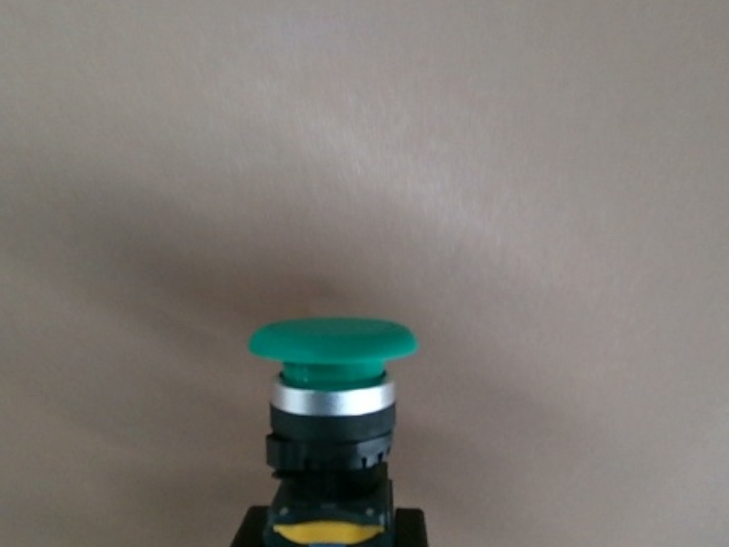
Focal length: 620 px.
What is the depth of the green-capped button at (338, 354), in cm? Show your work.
True size: about 3.2 cm
Endpoints: (257, 354), (407, 354)
Size in pixels = 407 - 257 = 150 px
Depth = focal length * true size / size in pixels = 620 * 3.2 / 150 = 13.2 cm
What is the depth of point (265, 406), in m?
0.21
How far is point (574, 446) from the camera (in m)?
0.22
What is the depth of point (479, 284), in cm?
20.9
